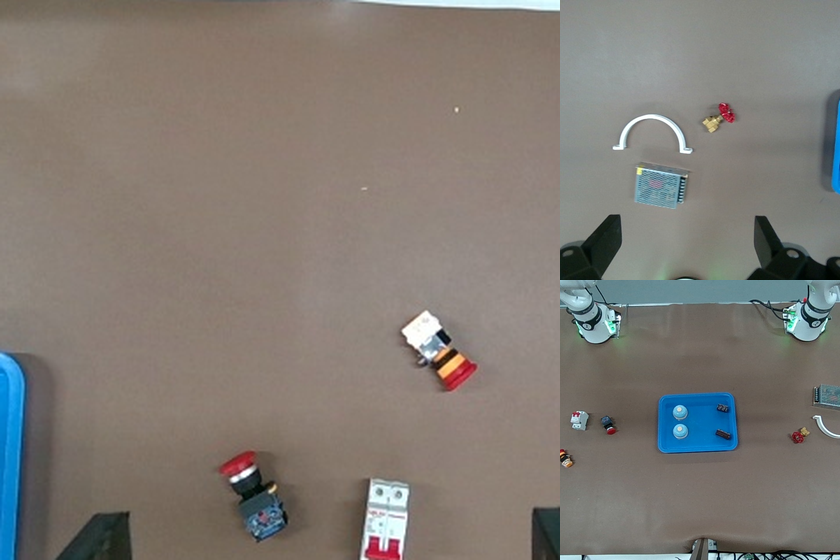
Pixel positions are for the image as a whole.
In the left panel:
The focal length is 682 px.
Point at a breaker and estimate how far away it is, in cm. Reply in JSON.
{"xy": [385, 526], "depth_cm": 59.8}
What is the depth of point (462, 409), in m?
0.671
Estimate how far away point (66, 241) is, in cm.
68.9
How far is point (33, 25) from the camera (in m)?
0.716
